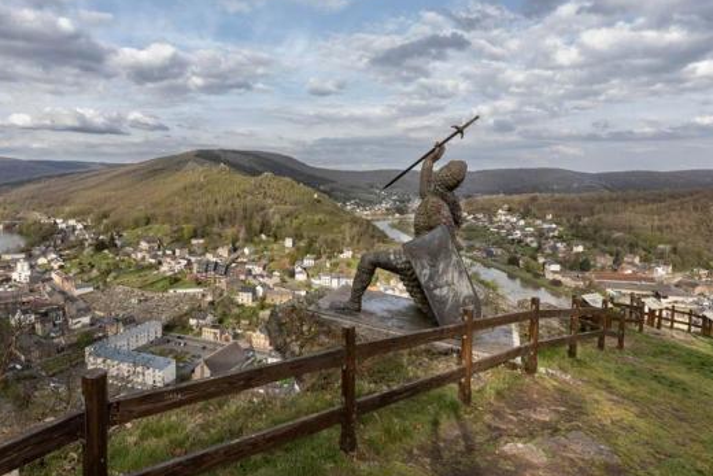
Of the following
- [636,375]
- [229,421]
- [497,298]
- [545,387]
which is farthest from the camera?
[497,298]

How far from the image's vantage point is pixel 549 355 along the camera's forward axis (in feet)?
29.2

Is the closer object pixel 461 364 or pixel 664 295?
pixel 461 364

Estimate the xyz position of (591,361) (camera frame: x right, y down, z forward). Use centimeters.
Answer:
(464, 246, 944)

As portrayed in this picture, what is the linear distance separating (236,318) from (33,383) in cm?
3203

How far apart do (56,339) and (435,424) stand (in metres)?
44.5

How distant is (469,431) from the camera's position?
5393mm

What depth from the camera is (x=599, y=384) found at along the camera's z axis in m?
7.92

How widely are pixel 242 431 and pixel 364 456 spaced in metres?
1.47

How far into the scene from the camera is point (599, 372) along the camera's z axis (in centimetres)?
870

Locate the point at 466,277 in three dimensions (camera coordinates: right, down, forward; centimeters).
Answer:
(173, 63, 734)

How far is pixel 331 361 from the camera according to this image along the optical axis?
4.33m

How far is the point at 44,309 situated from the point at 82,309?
5.54 m

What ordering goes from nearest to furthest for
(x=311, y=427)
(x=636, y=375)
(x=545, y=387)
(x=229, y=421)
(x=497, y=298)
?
(x=311, y=427), (x=229, y=421), (x=545, y=387), (x=636, y=375), (x=497, y=298)

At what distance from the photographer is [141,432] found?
5.14m

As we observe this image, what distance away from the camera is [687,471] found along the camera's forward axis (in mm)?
5118

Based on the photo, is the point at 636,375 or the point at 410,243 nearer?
the point at 410,243

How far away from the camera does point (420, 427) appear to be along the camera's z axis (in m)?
5.26

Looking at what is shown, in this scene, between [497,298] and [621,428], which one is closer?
[621,428]

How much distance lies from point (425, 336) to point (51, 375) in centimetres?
3377

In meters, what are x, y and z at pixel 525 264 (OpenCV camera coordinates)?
(24.10, 3.74, 66.99)

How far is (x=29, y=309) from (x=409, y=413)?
47378 mm

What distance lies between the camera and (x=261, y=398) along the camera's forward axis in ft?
20.3
